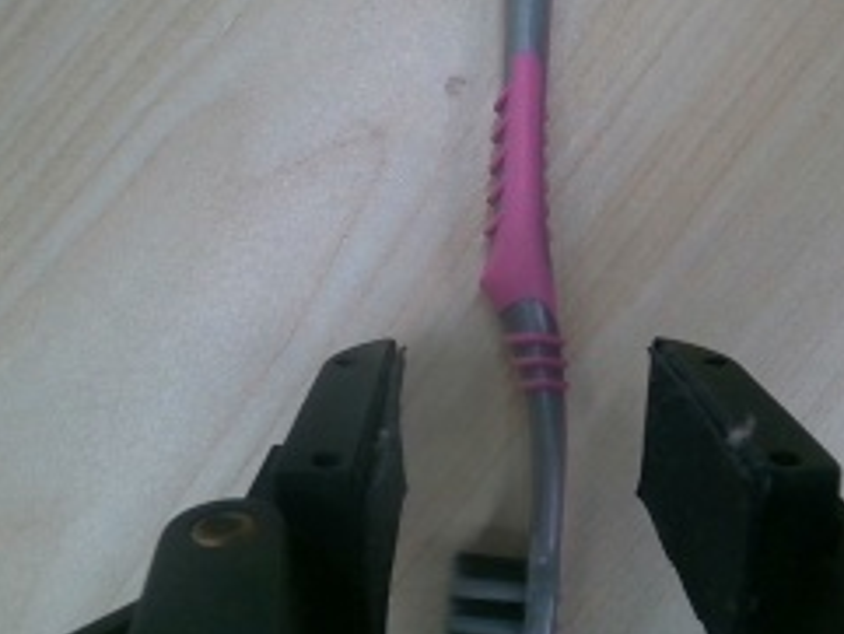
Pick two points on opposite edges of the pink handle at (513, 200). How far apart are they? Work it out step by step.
Real span ≈ 3.6 cm
Edge pixels: (508, 76), (518, 299)
Span in the image = √((518 - 508)² + (299 - 76)²) = 223 px
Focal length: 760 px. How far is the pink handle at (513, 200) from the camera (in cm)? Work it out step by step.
Distance = focal length · real span / span in the image = 760 · 3.6 / 223 = 12.3 cm
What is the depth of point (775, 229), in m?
0.127
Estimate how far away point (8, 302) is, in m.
0.120
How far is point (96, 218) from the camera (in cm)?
12.0
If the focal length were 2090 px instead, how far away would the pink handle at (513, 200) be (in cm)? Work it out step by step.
Distance = focal length · real span / span in the image = 2090 · 3.6 / 223 = 33.7 cm
